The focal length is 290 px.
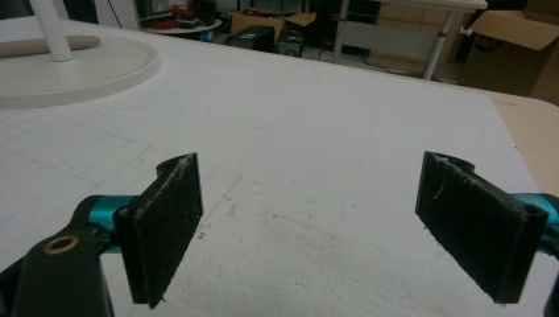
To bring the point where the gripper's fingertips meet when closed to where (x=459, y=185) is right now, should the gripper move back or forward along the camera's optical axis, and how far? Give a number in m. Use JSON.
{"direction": "back", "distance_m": 0.034}

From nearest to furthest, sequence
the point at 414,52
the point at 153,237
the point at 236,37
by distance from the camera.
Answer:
the point at 153,237 → the point at 236,37 → the point at 414,52

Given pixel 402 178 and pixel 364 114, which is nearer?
pixel 402 178

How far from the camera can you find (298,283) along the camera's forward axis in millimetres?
135

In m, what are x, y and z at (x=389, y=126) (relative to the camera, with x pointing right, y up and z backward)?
(0.101, 0.029, -0.263)

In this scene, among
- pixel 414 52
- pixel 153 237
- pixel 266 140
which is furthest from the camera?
pixel 414 52

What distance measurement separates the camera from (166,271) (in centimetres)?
7.3

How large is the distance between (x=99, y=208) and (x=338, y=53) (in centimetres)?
197.2

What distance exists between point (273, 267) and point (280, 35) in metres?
1.82

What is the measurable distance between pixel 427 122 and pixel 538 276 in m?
0.16

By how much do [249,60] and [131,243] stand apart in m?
0.37

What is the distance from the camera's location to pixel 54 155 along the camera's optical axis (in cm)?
20.3

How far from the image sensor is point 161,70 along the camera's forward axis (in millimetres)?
347

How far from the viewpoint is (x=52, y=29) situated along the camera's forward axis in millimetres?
306

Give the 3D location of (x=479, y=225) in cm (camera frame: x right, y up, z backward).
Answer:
(5.0, -1.7, -7.1)

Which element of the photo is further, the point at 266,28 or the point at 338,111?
the point at 266,28

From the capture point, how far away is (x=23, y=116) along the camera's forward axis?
0.802ft

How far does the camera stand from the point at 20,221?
15.5 cm

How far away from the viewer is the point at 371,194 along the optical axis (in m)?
0.19

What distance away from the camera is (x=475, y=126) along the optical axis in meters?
0.27

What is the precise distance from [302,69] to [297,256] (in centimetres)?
28.3

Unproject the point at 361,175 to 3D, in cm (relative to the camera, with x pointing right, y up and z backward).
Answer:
(5.9, -1.2, -20.4)

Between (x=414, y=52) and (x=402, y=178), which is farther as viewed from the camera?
(x=414, y=52)

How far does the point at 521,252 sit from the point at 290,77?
1.030 ft

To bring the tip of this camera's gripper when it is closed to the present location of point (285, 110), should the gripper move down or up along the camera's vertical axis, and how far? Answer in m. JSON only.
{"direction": "up", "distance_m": 0.053}

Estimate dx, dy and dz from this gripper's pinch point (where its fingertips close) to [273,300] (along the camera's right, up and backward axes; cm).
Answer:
(-1.1, -5.7, -1.5)

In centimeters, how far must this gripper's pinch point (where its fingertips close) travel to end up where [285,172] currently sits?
8.9
